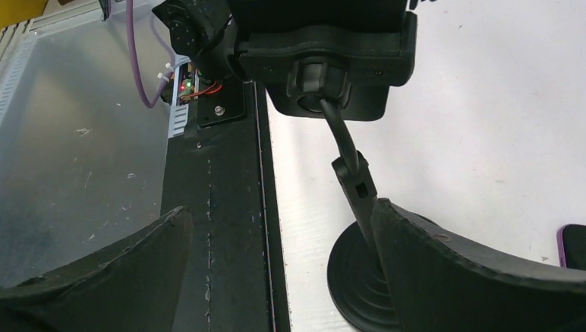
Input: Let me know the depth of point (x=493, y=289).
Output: 6.5 centimeters
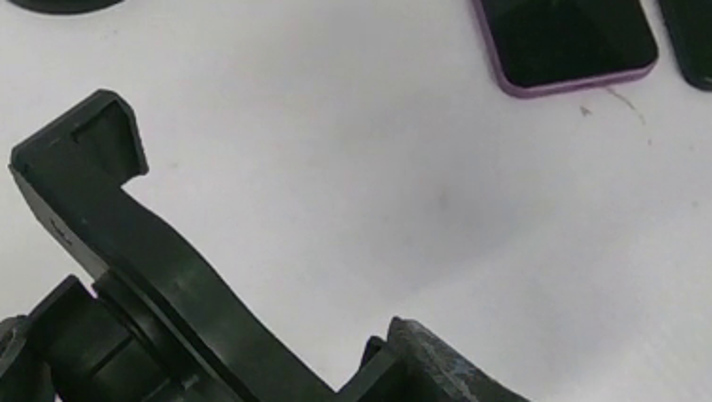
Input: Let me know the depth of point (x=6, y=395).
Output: 10.4 centimeters
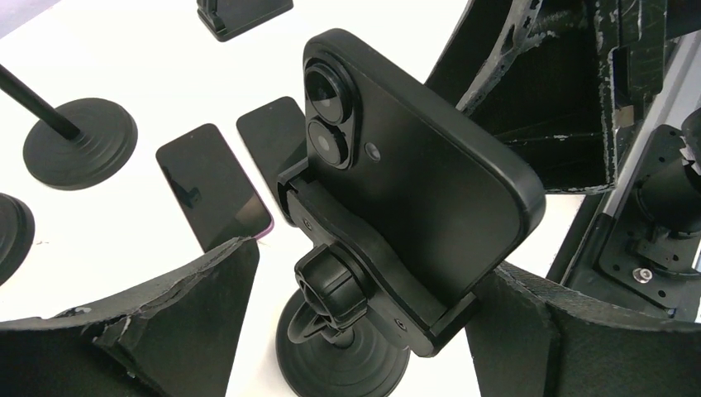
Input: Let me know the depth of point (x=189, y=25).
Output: 46.8 centimeters
